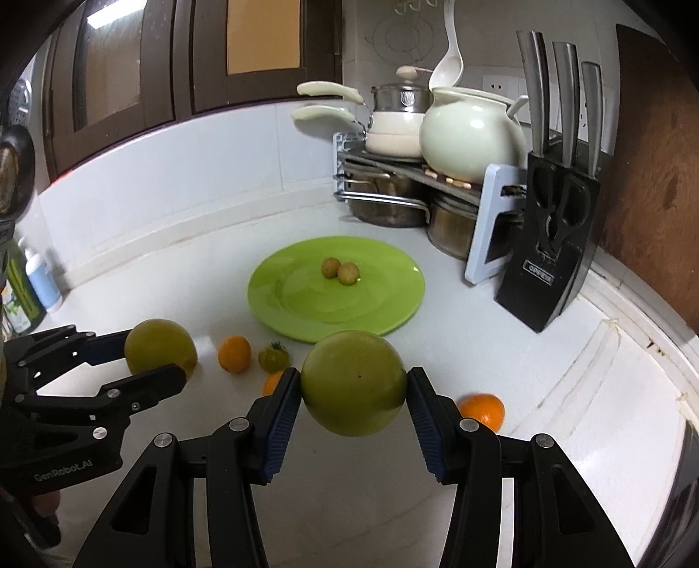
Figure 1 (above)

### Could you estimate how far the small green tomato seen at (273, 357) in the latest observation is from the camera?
The distance from the camera to the small green tomato seen at (273, 357) in the latest observation is 23.0 centimetres.

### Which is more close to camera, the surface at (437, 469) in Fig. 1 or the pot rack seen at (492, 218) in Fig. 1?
Between the surface at (437, 469) in Fig. 1 and the pot rack seen at (492, 218) in Fig. 1, the one more in the foreground is the surface at (437, 469) in Fig. 1.

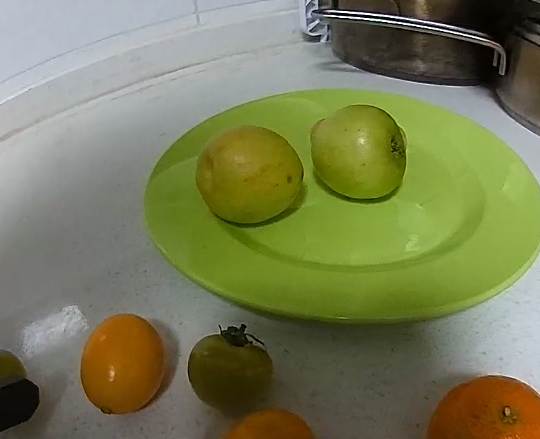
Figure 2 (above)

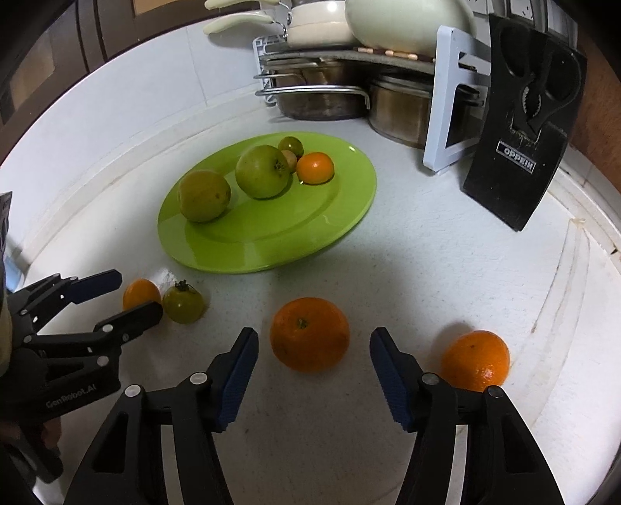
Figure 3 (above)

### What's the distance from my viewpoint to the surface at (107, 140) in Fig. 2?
In camera coordinates, the surface at (107, 140) in Fig. 2 has a depth of 33.9 centimetres.

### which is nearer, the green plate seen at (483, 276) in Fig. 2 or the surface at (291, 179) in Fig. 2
The nearer to the camera, of the green plate seen at (483, 276) in Fig. 2 and the surface at (291, 179) in Fig. 2, is the green plate seen at (483, 276) in Fig. 2.

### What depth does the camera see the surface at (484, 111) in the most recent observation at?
The range from the camera to the surface at (484, 111) in the most recent observation is 20.0 centimetres.

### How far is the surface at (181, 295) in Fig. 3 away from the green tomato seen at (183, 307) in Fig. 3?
The actual distance between the surface at (181, 295) in Fig. 3 and the green tomato seen at (183, 307) in Fig. 3 is close to 0.8 centimetres.

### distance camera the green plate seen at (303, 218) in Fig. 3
In camera coordinates, the green plate seen at (303, 218) in Fig. 3 has a depth of 19.4 centimetres.

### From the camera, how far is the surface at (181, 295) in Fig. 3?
Measured from the camera, the surface at (181, 295) in Fig. 3 is 13.9 centimetres away.

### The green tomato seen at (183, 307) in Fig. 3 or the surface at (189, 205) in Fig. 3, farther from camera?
Measured from the camera, the farther of the green tomato seen at (183, 307) in Fig. 3 and the surface at (189, 205) in Fig. 3 is the surface at (189, 205) in Fig. 3.

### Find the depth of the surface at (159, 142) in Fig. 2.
The surface at (159, 142) in Fig. 2 appears at a camera distance of 32.0 centimetres.

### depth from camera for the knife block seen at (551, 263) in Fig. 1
The distance from the camera to the knife block seen at (551, 263) in Fig. 1 is 24.1 centimetres.

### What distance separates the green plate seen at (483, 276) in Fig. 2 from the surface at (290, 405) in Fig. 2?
The distance of the green plate seen at (483, 276) in Fig. 2 from the surface at (290, 405) in Fig. 2 is about 9.5 centimetres.

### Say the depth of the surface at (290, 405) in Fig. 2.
The surface at (290, 405) in Fig. 2 has a depth from the camera of 14.1 centimetres.

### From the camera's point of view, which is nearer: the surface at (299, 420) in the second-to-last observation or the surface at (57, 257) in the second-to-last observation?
The nearer to the camera, of the surface at (299, 420) in the second-to-last observation and the surface at (57, 257) in the second-to-last observation, is the surface at (299, 420) in the second-to-last observation.

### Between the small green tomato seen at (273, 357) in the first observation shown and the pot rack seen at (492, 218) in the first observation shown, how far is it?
A string stretched from the pot rack seen at (492, 218) in the first observation shown to the small green tomato seen at (273, 357) in the first observation shown would measure 28.2 centimetres.

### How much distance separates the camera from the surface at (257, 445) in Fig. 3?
The range from the camera to the surface at (257, 445) in Fig. 3 is 10.3 centimetres.

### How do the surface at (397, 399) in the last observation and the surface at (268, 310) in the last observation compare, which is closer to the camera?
Between the surface at (397, 399) in the last observation and the surface at (268, 310) in the last observation, the one more in the foreground is the surface at (397, 399) in the last observation.

